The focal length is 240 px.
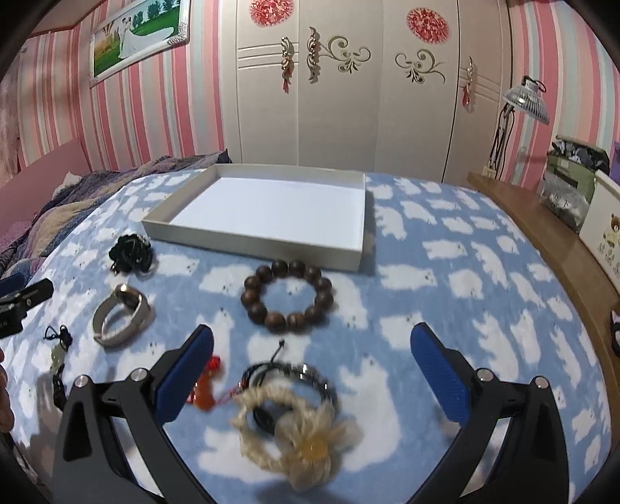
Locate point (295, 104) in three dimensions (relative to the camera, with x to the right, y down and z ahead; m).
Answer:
(-0.071, -0.730, 0.999)

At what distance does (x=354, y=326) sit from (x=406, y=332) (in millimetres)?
53

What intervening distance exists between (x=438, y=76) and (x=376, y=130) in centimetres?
47.3

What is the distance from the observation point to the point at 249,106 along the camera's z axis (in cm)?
101.0

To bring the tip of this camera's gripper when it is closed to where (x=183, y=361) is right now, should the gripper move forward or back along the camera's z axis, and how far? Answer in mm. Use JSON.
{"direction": "back", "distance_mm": 53}

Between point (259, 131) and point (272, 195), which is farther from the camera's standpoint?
point (259, 131)

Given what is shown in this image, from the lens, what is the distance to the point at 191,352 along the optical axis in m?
0.083

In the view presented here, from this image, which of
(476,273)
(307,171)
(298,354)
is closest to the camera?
(298,354)

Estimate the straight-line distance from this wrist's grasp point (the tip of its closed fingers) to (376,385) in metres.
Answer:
0.100

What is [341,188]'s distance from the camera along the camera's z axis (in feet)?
1.481

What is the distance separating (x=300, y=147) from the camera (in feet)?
3.753

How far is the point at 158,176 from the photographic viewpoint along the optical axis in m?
0.533

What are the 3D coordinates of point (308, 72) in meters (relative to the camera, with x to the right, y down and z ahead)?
(-0.010, -0.858, 0.884)

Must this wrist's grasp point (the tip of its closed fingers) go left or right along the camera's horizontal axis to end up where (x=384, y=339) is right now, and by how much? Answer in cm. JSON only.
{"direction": "right", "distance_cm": 6.9}

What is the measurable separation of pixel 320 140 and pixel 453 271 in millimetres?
1036

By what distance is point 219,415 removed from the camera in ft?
0.481

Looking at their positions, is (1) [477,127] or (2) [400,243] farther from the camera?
(1) [477,127]

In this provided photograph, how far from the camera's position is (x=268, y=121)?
41.83 inches

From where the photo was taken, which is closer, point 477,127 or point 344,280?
point 344,280

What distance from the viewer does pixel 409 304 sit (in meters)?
0.239

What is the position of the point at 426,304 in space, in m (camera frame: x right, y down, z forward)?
(0.128, 0.055, 0.238)

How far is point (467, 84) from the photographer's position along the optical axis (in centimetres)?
78.3

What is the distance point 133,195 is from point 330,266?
0.506m

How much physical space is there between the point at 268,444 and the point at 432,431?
0.129 metres

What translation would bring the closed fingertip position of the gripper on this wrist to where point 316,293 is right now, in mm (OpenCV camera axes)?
(5, 5, 122)

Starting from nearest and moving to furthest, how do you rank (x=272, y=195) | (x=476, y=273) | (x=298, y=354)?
(x=298, y=354), (x=476, y=273), (x=272, y=195)

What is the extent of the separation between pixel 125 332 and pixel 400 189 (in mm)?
516
